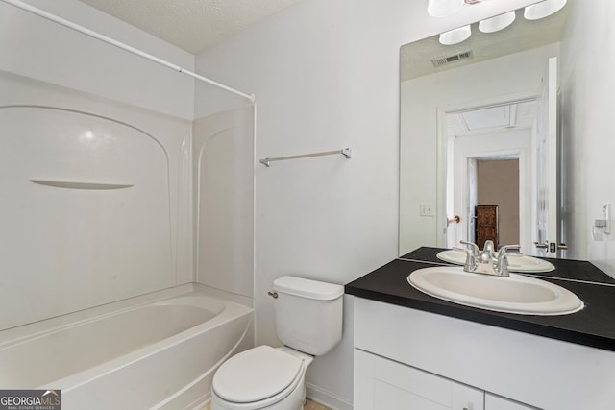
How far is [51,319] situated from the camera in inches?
70.1

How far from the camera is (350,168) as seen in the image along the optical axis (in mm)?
1677

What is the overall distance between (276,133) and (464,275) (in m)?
1.43

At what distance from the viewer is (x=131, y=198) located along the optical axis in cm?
218

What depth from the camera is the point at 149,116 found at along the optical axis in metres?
2.28

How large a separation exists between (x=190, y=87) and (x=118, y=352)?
2175 millimetres

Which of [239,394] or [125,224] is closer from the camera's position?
[239,394]

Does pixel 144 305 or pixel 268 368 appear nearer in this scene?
pixel 268 368

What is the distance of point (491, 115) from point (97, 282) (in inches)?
102

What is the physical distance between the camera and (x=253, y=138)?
6.98ft

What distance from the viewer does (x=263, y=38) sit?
2.08 m

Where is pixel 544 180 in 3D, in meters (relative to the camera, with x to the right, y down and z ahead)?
(1.02, -0.10, 1.23)

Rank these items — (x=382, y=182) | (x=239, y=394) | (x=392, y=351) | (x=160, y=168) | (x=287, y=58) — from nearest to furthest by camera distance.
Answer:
(x=392, y=351)
(x=239, y=394)
(x=382, y=182)
(x=287, y=58)
(x=160, y=168)

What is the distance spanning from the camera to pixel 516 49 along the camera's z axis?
1277 millimetres

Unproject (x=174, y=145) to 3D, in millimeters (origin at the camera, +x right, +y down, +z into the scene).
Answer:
(-1141, -511, 2457)

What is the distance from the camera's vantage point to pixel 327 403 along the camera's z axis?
1.76 metres

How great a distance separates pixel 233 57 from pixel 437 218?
1940 mm

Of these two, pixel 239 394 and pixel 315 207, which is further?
pixel 315 207

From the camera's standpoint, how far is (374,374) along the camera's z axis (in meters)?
1.02

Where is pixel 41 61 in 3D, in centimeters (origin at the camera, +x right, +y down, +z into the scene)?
(-160, -86, 173)

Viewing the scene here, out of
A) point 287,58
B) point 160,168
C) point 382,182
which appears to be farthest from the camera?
point 160,168

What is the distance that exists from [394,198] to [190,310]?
181cm

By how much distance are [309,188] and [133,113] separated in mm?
1503
